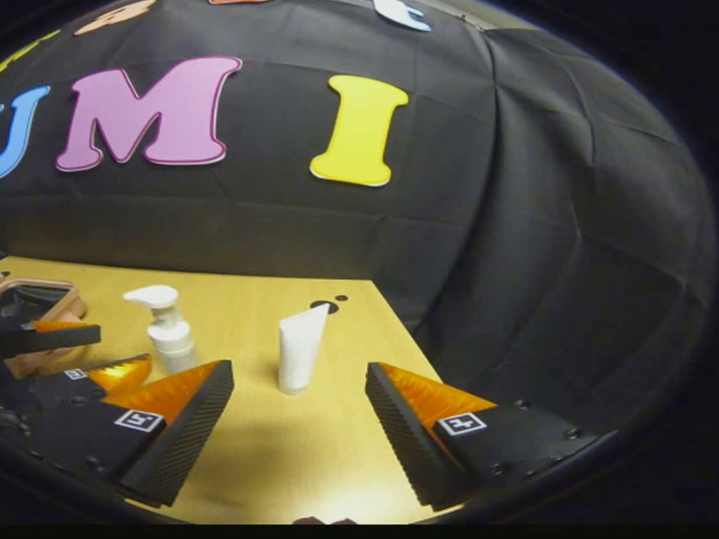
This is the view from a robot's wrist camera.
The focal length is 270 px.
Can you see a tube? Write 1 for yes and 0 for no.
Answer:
1
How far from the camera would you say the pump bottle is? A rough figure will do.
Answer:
Approximately 19cm.
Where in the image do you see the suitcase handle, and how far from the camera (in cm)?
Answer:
I can't spot any suitcase handle.
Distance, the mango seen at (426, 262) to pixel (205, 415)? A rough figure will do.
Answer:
I don't see any mango in this image.
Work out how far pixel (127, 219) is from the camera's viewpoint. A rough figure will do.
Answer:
It's roughly 36cm from the lens.
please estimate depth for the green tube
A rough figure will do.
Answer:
I don't see a green tube.
